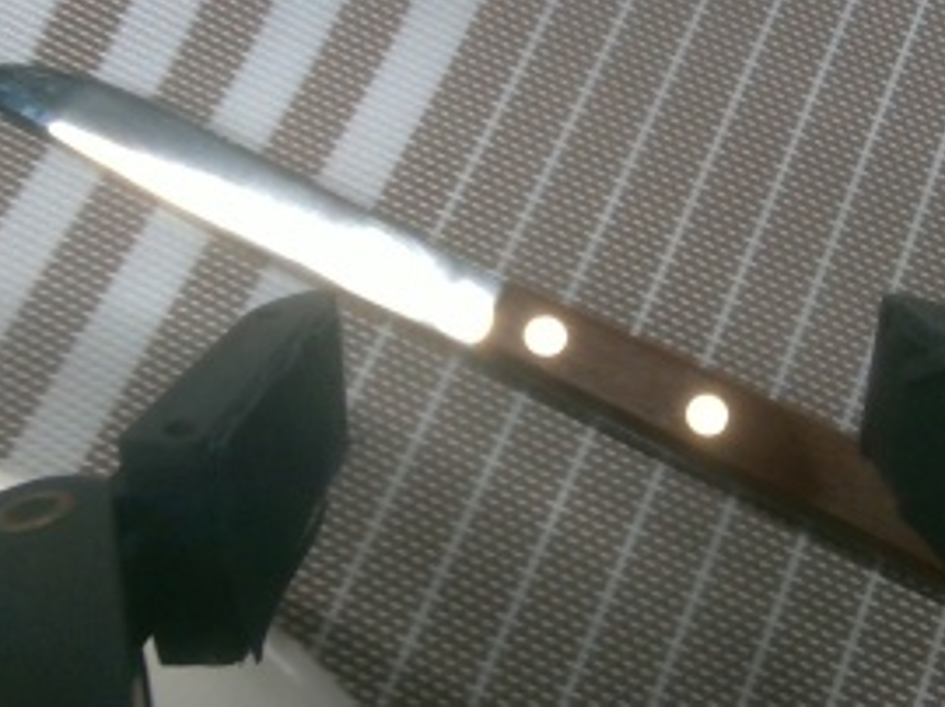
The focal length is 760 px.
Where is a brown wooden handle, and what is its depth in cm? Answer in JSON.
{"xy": [778, 456], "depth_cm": 12.9}
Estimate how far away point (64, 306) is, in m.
0.134
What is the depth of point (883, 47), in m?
0.151
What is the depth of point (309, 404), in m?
0.084
